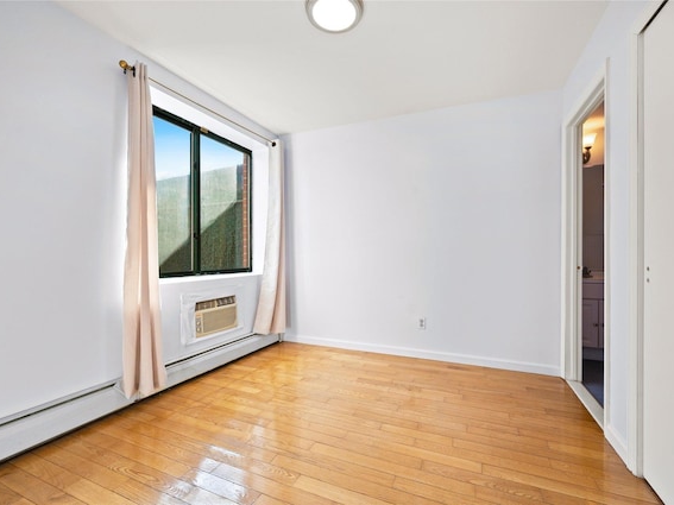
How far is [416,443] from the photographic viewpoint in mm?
1672

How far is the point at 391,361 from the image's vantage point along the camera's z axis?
298cm

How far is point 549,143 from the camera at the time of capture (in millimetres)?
2568

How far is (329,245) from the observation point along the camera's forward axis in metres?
3.51

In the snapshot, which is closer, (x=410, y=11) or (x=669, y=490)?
(x=669, y=490)

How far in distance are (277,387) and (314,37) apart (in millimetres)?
2577

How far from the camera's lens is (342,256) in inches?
135

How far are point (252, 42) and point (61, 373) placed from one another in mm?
2388

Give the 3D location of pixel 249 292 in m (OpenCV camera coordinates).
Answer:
(-0.97, 0.45, 3.40)

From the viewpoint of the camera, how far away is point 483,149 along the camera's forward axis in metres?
2.80

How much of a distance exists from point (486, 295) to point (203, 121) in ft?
10.4

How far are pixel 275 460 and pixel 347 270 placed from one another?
2079 millimetres

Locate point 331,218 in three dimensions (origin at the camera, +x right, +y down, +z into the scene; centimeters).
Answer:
(-6, -40, 349)

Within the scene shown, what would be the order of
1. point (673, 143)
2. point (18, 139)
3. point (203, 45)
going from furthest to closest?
point (203, 45) > point (18, 139) > point (673, 143)

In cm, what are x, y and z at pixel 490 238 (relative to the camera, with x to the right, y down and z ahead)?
(144, -13, 277)

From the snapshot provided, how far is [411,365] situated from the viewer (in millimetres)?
2870

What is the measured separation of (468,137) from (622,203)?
1602 mm

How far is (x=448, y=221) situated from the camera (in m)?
2.92

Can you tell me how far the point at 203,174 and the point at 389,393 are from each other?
271 centimetres

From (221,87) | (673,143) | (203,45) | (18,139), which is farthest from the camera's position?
(221,87)

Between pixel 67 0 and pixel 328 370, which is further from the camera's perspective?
pixel 328 370

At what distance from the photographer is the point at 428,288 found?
9.87ft

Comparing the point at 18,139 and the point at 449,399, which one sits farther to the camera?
the point at 449,399
